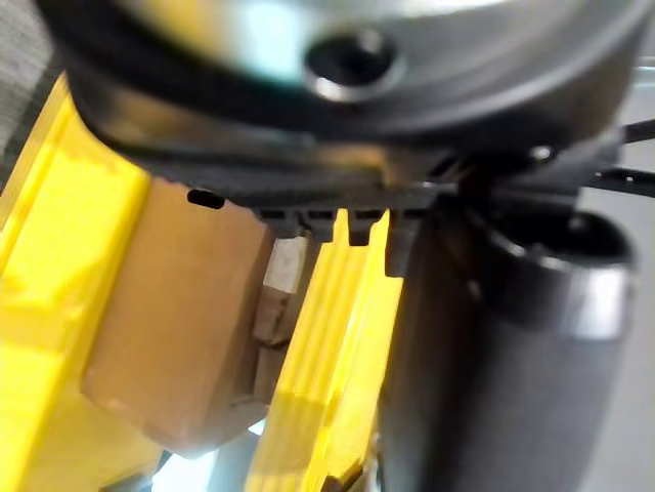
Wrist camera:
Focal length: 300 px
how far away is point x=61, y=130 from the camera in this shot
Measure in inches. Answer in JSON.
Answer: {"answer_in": 19.0}
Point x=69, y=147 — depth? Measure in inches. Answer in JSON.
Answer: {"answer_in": 19.5}
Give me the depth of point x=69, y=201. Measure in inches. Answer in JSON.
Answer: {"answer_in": 20.3}
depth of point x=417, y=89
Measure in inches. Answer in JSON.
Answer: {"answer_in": 1.6}
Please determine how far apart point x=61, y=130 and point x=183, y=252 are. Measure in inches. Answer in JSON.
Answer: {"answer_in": 10.2}
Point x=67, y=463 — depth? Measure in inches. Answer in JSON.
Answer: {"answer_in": 24.5}
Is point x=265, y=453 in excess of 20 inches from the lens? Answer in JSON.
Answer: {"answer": false}
